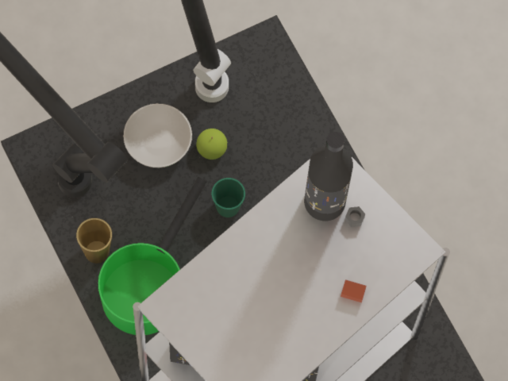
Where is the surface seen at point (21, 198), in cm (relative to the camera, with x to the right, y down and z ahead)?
(-58.2, 2.1, 494.3)

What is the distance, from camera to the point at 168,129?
4.202 meters

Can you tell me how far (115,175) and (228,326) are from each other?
771 mm

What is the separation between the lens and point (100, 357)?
15.768 feet

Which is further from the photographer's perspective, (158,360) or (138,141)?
(138,141)

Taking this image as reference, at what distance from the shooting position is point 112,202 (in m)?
4.147

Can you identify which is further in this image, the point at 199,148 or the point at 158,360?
the point at 199,148

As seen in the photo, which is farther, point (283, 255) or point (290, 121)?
point (290, 121)

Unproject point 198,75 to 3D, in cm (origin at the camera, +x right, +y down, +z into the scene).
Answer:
(-11.8, -24.3, 414.1)

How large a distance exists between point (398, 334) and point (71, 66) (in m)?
1.415

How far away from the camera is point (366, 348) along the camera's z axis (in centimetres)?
376.2

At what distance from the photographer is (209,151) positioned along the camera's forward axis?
162.92 inches

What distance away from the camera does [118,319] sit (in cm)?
397.4

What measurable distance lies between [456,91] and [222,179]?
1.172m

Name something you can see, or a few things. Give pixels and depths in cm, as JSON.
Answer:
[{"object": "bottle", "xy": [329, 179], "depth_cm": 338.0}, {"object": "bowl", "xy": [157, 135], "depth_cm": 419.8}]

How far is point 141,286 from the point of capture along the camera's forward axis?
408.0cm

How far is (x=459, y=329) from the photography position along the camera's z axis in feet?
15.927

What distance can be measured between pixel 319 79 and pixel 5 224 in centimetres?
88.4
